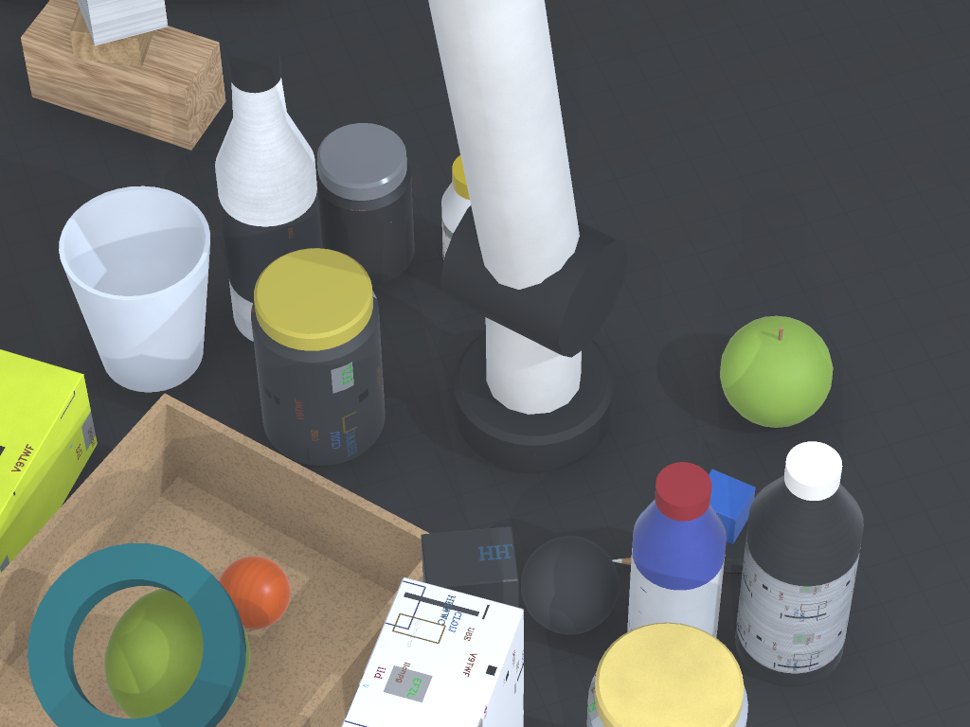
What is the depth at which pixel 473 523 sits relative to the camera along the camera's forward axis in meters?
1.676

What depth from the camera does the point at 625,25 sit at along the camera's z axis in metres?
1.940

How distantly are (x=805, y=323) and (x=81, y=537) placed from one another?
0.480 meters

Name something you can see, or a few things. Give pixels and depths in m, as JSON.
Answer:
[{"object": "bottle", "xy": [262, 175], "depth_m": 1.645}, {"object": "ball", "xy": [257, 591], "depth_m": 1.596}]

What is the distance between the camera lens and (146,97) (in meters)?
1.847

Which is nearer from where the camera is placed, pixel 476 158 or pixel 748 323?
pixel 476 158

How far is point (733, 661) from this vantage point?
4.745 feet

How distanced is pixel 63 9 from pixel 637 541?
23.81 inches

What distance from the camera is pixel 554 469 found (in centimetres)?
169.4

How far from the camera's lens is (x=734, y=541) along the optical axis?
166.4 cm

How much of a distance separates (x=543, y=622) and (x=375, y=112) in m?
0.444

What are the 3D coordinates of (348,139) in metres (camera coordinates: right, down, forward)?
(-0.085, -0.140, 1.740)

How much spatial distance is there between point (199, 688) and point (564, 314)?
29.3 cm

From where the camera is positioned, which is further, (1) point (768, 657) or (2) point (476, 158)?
(1) point (768, 657)

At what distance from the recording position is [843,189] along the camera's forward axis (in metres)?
1.842

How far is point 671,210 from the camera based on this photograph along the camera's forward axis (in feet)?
6.009

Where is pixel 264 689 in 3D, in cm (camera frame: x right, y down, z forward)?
(-12.6, 18.7, 160.0)

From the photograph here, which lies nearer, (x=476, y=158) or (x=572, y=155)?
(x=476, y=158)
